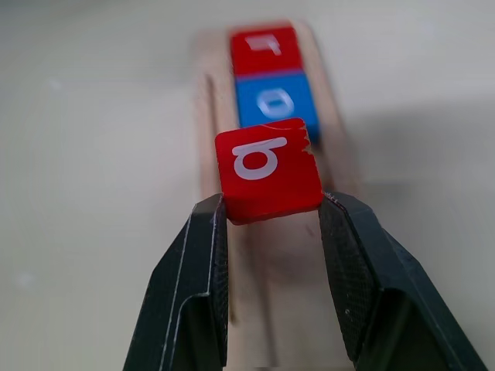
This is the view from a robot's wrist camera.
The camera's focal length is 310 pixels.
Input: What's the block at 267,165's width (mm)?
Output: It measures about 32 mm.
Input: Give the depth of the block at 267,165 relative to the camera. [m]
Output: 0.10 m from the camera.
